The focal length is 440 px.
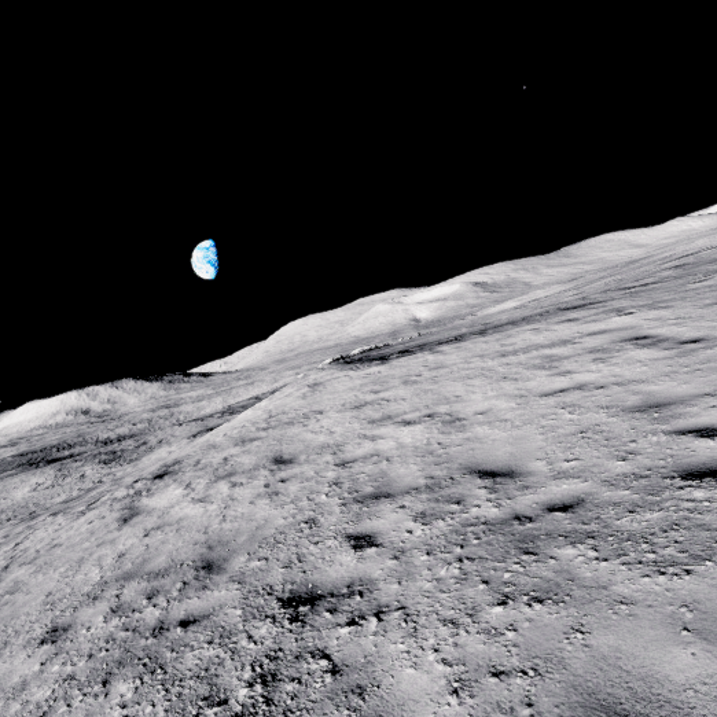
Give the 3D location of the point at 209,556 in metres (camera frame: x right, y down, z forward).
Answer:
(-2.14, 2.89, 6.51)

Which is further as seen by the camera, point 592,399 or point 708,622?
point 592,399

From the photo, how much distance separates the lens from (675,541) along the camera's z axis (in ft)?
10.7

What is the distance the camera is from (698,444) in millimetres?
4642

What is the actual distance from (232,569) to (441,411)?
526cm

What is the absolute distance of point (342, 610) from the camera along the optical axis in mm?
4064

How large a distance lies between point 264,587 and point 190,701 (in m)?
1.50

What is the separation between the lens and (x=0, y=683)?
4.98m

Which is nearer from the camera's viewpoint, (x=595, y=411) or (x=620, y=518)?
(x=620, y=518)

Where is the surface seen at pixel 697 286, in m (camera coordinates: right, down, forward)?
(9.66, -2.03, 12.10)

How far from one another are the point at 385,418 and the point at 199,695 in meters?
7.26

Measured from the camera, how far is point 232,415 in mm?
61637

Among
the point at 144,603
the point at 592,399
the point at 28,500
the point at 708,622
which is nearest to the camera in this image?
the point at 708,622

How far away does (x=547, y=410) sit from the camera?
737 cm

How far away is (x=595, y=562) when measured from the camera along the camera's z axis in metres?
3.36

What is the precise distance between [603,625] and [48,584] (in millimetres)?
9013

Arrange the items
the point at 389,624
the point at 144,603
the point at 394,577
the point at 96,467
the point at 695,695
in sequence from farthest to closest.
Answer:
the point at 96,467 → the point at 144,603 → the point at 394,577 → the point at 389,624 → the point at 695,695

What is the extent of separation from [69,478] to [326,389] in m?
46.7

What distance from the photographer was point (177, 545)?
7.45m

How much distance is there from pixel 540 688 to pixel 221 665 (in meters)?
2.74

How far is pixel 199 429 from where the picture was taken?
57.3 m

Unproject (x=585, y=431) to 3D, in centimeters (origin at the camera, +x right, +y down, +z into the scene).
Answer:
(317, 103, 599)

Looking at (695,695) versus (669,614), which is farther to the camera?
(669,614)
